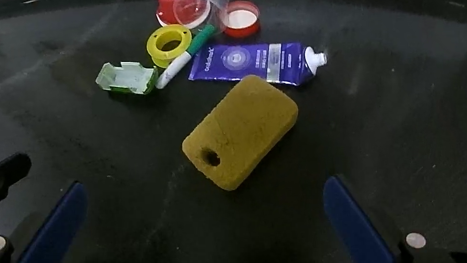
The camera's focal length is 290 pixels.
I'd like to know the width of the sponge at (240,131). Report lengths in centimetres. Return JSON.
=> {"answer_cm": 6.7}
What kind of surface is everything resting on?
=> A smooth, dark surface
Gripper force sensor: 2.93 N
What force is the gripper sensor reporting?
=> The gripper force sensor reports 2.93 N.
What's the real length of the sponge at (240,131), longest dimension, in centimetres? Return JSON.
=> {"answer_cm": 10.6}
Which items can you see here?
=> I can see a brownish-yellow sponge-like block with a hole, a purple tube, a roll of yellow tape, a green and white marker, a small torn green box, and some red and clear round items at the top.
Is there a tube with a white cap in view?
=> Yes, there's a tube with a white cap.
